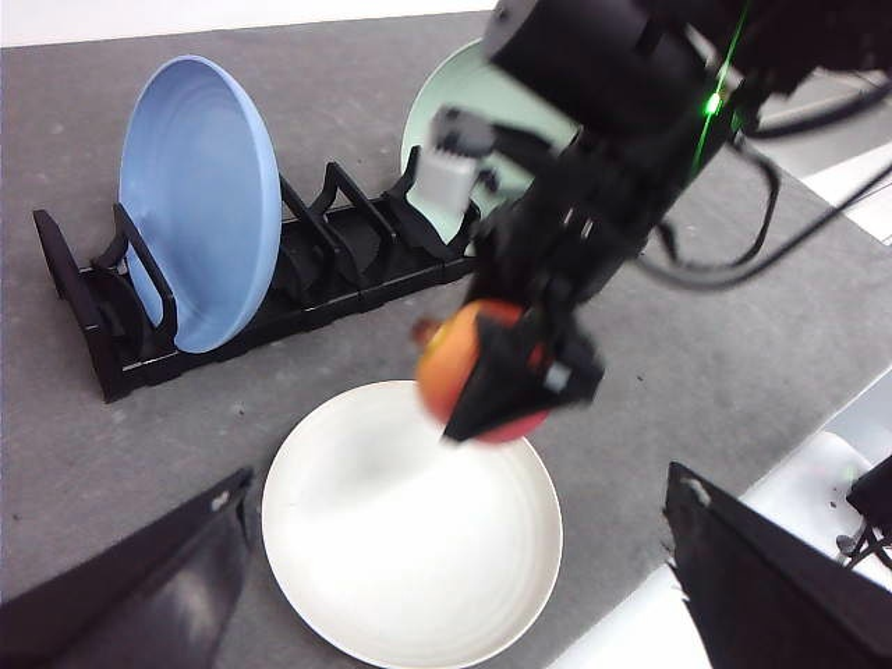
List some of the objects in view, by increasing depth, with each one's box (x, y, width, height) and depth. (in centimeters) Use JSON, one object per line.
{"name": "white plate", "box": [262, 380, 300, 289], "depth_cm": 42.8}
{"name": "blue plate", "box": [118, 56, 164, 297], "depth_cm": 47.7}
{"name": "black dish rack", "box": [33, 148, 446, 253], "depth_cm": 57.1}

